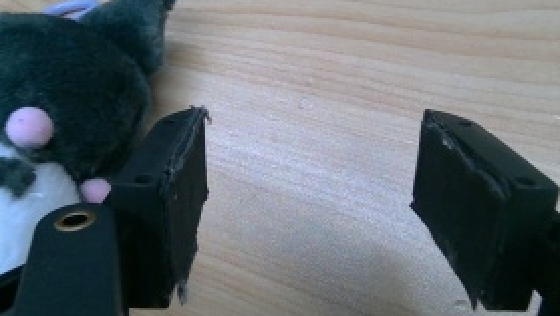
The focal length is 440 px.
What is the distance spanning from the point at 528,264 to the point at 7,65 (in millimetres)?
128

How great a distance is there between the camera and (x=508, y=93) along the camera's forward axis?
150 millimetres

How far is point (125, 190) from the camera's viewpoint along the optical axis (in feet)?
0.229

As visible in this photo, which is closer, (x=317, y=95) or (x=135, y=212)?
(x=135, y=212)

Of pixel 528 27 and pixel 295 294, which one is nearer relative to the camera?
pixel 295 294

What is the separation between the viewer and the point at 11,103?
0.361ft

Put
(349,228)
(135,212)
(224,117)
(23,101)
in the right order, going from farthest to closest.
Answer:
1. (224,117)
2. (349,228)
3. (23,101)
4. (135,212)

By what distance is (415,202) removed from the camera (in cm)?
12.4

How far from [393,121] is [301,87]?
0.035 metres

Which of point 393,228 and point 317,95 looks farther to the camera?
point 317,95

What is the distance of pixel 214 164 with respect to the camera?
0.147 m

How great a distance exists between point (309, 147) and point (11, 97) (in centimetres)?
8.8

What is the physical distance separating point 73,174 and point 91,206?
0.178ft

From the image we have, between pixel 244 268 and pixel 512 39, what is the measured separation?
0.420ft

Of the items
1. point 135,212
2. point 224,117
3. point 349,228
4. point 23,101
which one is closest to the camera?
point 135,212

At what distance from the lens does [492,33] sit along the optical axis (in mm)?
164

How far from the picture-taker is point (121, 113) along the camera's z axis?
0.128 meters

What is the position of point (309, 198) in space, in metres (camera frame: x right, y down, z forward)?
(0.009, 0.012, 0.138)

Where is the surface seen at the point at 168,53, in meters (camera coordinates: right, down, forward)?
(-0.045, -0.042, 0.174)

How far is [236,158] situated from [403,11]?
0.092 meters

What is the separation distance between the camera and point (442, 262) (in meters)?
0.125

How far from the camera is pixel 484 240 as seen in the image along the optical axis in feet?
0.251

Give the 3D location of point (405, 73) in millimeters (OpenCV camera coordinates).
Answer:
(46, -31, 158)
